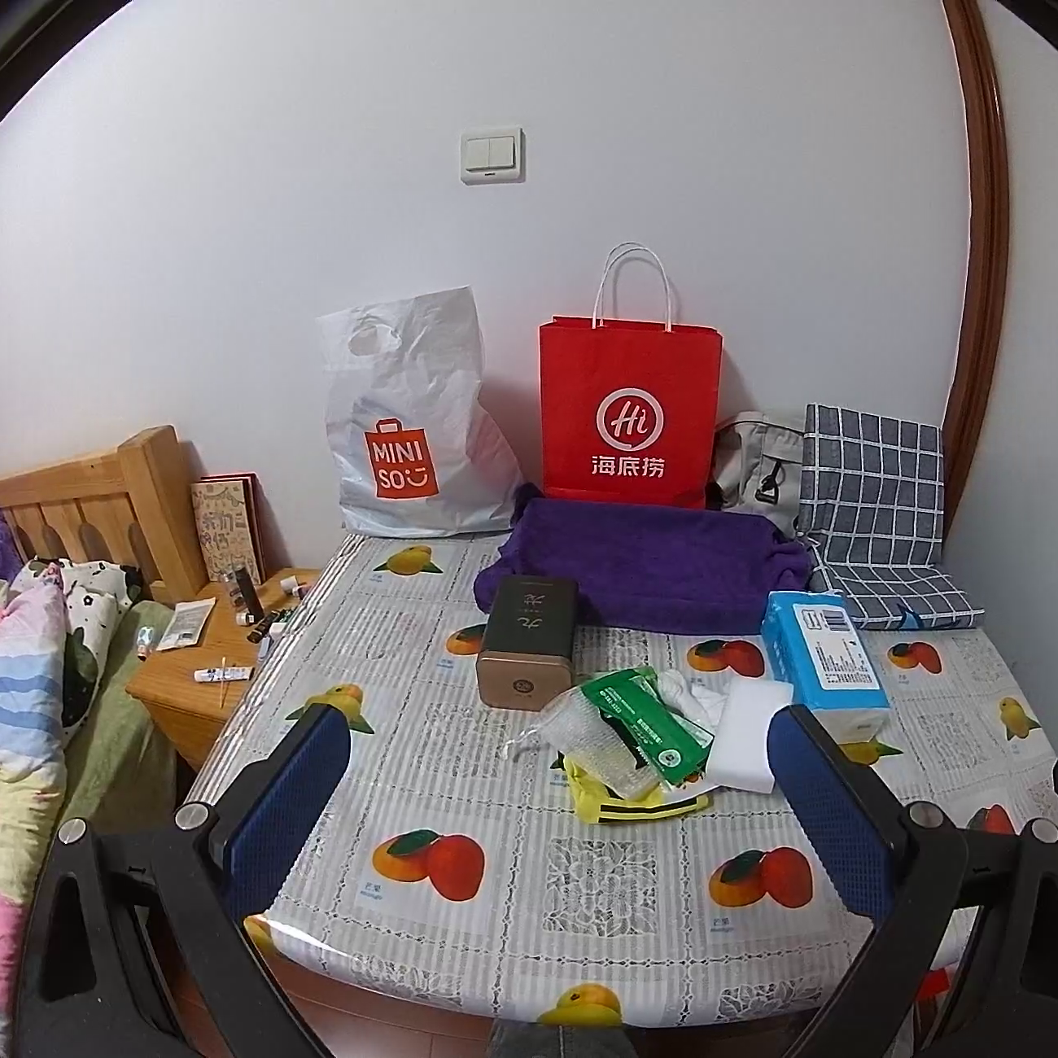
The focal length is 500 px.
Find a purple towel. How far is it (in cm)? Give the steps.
Location: (674, 570)
Endpoints: (502, 548), (804, 586)
Apparent span = sqrt((804 - 502)^2 + (586 - 548)^2) = 304 px
True span ≈ 35.3 cm
Depth = focal length * true span / apparent span = 500 * 35.3 / 304 = 58.1 cm
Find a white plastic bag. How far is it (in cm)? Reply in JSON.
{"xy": [426, 465], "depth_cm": 56.7}
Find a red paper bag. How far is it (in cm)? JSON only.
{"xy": [629, 395], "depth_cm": 59.2}
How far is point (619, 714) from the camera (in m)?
0.388
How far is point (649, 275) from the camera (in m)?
0.609
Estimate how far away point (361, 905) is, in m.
0.272
